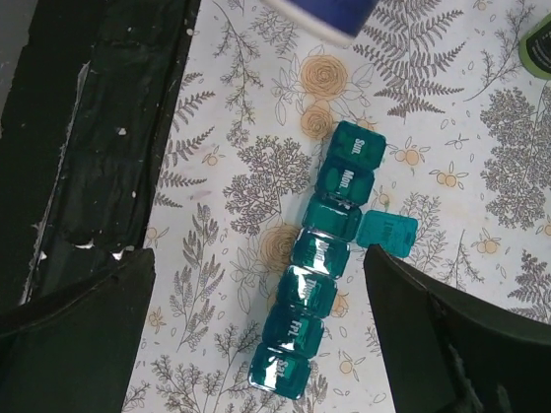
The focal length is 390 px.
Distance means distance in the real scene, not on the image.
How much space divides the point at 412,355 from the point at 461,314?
1.06 inches

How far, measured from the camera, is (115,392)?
0.360 feet

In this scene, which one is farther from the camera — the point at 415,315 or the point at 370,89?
the point at 370,89

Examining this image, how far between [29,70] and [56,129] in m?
0.056

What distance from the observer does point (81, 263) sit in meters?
0.288

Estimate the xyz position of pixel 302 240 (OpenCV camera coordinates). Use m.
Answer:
(0.019, 0.025, 0.277)

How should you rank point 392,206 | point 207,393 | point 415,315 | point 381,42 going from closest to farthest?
point 415,315 → point 207,393 → point 392,206 → point 381,42

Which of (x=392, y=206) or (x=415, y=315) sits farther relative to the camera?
(x=392, y=206)

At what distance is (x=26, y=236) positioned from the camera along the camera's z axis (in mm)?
284

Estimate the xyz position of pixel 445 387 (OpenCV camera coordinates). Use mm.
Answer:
(38, 40, 87)

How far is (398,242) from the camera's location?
0.264 metres

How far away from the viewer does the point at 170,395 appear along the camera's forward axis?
0.277 meters

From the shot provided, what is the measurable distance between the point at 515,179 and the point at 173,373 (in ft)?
1.015

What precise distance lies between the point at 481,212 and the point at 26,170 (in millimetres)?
362

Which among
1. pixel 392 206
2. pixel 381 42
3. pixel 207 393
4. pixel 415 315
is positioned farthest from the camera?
pixel 381 42

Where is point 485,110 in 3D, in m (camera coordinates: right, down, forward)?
(0.176, -0.080, 0.329)

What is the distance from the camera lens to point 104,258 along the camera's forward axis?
0.291 m

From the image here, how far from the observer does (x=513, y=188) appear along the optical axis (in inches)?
12.61

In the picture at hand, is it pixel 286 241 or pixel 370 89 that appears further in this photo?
pixel 370 89

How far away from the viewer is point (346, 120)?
31.8 cm

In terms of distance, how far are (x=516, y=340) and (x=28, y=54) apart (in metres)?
0.372

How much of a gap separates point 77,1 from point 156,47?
0.255 feet

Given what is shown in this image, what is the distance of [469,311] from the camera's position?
0.285 ft
